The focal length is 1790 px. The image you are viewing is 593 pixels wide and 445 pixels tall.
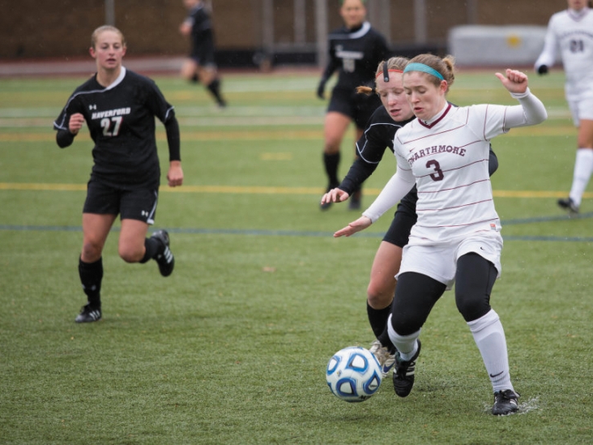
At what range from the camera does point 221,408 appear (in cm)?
869

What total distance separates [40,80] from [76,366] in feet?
185

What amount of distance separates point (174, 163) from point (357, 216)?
6.83 metres

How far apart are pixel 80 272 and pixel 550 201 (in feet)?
30.0

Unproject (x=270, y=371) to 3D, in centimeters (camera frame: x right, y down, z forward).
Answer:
(-15, 82, 985)

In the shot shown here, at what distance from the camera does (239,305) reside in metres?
12.7

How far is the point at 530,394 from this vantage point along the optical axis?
8.87 metres

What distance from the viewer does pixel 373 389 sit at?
8.52 meters

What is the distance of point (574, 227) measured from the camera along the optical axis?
1723cm

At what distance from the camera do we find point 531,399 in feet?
28.6

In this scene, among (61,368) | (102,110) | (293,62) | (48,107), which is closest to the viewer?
(61,368)

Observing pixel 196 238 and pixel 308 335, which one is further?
pixel 196 238

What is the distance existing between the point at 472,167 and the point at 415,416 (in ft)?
3.97

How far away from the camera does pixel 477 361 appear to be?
33.2ft

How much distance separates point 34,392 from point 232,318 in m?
3.04

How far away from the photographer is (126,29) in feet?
251

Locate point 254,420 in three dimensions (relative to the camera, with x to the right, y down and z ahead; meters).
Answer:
(-0.20, 0.93, 8.37)

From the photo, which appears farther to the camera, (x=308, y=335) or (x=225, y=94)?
(x=225, y=94)

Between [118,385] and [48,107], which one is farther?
[48,107]

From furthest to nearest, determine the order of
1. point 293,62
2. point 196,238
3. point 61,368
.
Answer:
point 293,62, point 196,238, point 61,368

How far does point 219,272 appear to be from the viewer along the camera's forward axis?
582 inches

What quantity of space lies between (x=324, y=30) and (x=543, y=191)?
54.4m

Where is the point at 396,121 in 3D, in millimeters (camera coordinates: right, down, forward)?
(516, -522, 9205)
